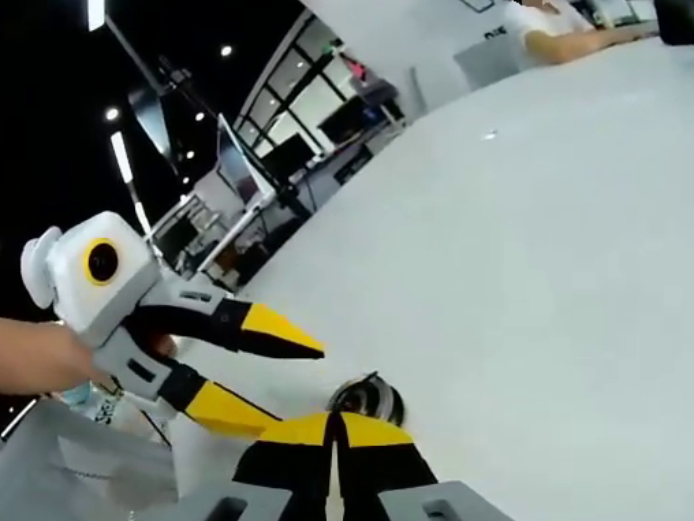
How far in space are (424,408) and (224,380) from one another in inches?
9.84

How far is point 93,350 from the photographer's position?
0.121 metres

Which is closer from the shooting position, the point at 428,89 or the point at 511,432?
the point at 511,432

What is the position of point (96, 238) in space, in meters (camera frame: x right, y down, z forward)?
(-0.145, -0.014, 0.121)

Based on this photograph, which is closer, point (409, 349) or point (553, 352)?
point (553, 352)

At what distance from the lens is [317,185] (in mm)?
1908

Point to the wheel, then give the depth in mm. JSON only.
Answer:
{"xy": [369, 399], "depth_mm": 130}

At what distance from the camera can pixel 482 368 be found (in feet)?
0.412

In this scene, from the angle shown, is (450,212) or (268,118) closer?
(450,212)

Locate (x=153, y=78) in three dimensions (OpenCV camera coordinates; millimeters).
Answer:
(-355, -345, 370)

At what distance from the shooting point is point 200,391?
11.6 cm

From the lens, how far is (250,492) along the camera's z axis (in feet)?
0.153

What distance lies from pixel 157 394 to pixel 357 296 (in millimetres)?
185

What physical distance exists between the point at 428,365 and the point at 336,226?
35.7 cm

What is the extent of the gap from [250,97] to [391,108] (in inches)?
86.05

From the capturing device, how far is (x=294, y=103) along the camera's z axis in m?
3.237

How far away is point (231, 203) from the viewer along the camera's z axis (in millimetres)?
4366

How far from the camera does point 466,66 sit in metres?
0.967
